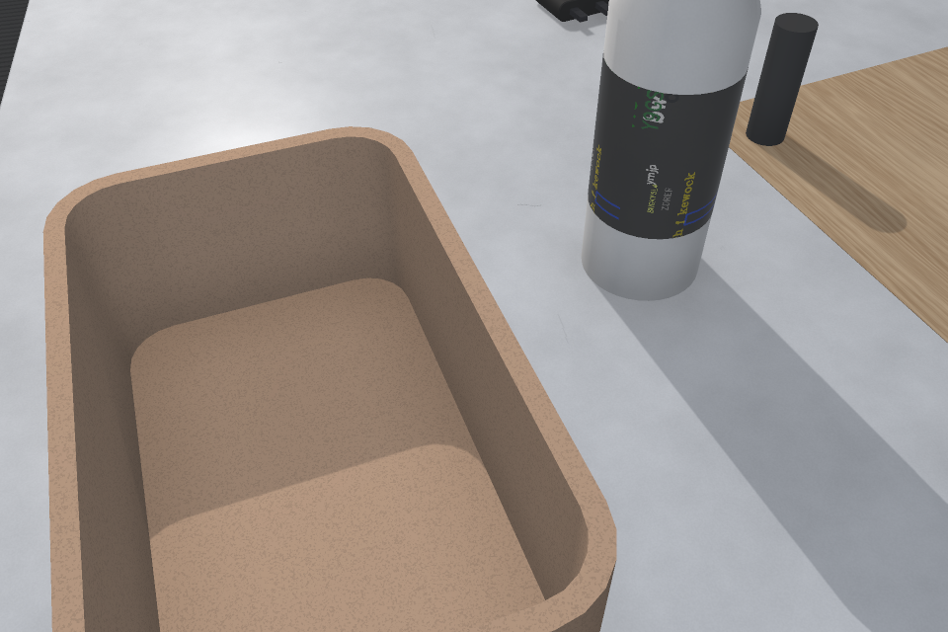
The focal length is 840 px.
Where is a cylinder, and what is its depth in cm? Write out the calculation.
Position in the image: (781, 78)
Edge pixels: (760, 144), (799, 14)
Span in pixels = sqrt((799 - 760)^2 + (144 - 14)^2) = 136 px
Actual span: about 7.6 cm
Distance = focal length * actual span / span in pixels = 840 * 7.6 / 136 = 46.9 cm
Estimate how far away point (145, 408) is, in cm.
36.9
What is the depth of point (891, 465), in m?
0.348
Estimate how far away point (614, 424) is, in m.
0.364
